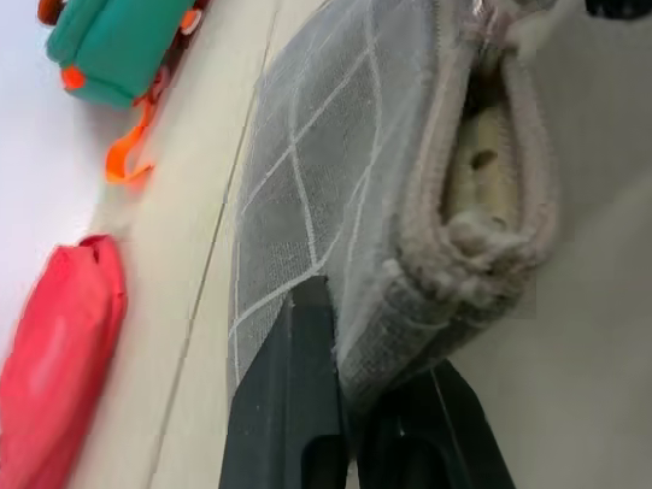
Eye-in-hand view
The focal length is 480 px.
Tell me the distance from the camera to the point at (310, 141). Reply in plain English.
The point at (310, 141) sits about 127 millimeters away.
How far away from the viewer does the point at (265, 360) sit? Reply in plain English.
69 millimeters.
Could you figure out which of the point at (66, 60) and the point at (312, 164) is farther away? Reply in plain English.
I think the point at (66, 60).
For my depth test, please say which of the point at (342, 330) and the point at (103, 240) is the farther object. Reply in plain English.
The point at (103, 240) is farther.
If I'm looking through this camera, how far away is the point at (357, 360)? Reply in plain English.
Estimated at 62 millimeters.
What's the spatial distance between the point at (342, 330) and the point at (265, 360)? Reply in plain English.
That's roughly 13 millimeters.
